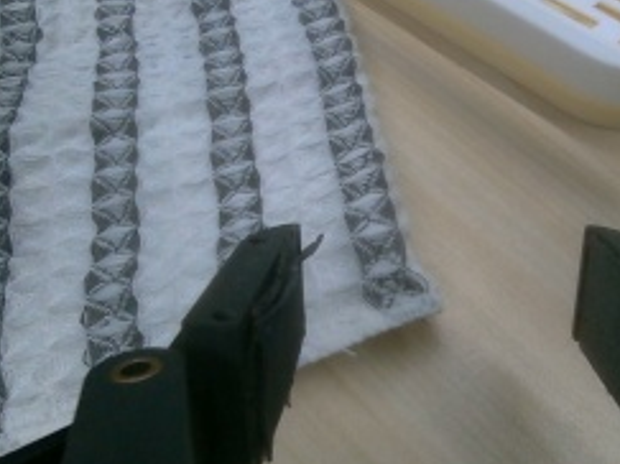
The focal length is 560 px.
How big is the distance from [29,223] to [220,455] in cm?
12.3

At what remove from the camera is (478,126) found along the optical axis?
6.65 inches

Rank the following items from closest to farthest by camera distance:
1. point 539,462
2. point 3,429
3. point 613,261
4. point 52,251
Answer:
point 613,261 < point 539,462 < point 3,429 < point 52,251

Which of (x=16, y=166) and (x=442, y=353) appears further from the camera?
(x=16, y=166)

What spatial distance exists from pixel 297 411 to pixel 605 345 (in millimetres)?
77

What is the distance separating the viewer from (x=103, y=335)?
0.150m

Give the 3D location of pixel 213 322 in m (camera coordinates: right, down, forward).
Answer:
(-0.012, 0.011, 0.070)

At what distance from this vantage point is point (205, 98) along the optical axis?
18.5 cm

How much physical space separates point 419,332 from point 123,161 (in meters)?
0.103

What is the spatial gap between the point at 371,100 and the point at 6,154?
110 millimetres

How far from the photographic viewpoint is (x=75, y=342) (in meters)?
0.151

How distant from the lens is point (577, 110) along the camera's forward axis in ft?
0.533

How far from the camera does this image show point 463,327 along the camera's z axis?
0.139 meters

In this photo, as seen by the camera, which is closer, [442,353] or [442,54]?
[442,353]

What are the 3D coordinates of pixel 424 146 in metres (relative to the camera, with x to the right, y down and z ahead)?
(0.036, -0.027, 0.169)

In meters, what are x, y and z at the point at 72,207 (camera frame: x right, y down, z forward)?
(-0.067, -0.007, 0.171)

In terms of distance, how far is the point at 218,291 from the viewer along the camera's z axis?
0.256 ft

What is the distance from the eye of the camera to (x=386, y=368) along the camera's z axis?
0.138 meters

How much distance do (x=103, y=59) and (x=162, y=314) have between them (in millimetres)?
100

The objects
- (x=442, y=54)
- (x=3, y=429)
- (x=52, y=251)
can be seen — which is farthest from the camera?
(x=442, y=54)

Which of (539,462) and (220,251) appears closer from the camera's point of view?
(539,462)

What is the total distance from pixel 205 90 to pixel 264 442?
13.6 centimetres

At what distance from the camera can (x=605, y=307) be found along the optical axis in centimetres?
8.6
